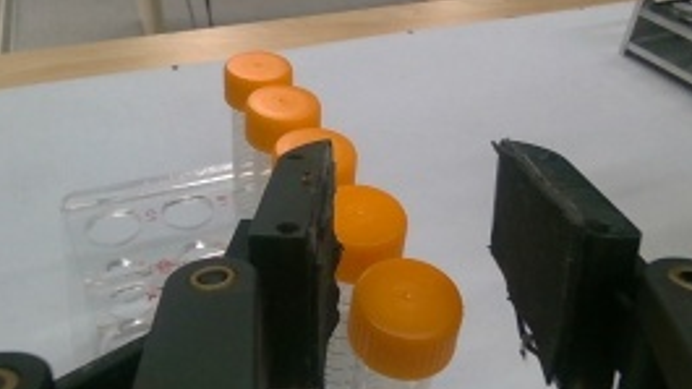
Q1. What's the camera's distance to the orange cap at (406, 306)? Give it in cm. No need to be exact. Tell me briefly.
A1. The depth of the orange cap at (406, 306) is 10 centimetres.

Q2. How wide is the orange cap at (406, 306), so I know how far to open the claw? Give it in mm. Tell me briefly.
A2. The width of the orange cap at (406, 306) is 20 millimetres.

